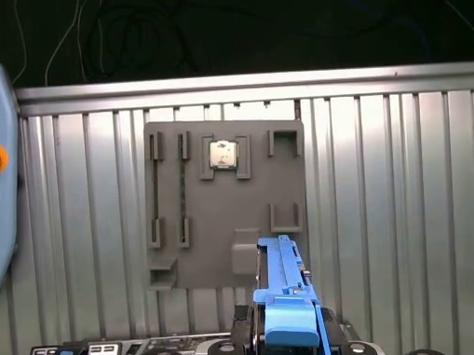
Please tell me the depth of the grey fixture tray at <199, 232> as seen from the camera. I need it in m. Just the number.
0.480
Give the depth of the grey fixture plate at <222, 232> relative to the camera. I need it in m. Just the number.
0.481
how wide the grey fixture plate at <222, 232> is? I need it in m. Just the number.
0.204
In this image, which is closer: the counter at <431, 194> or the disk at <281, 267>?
disk
